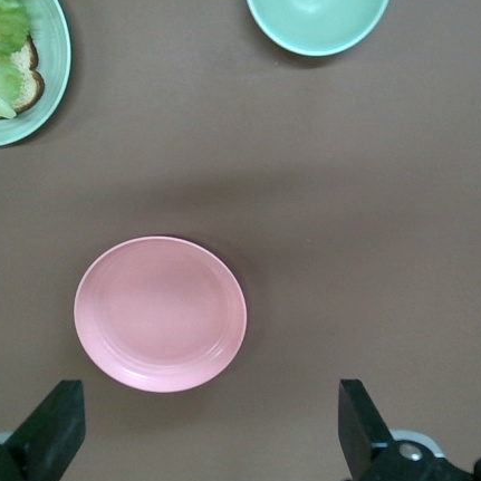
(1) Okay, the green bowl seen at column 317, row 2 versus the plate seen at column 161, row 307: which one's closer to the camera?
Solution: the green bowl
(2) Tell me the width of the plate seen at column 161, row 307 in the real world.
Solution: around 19.8 centimeters
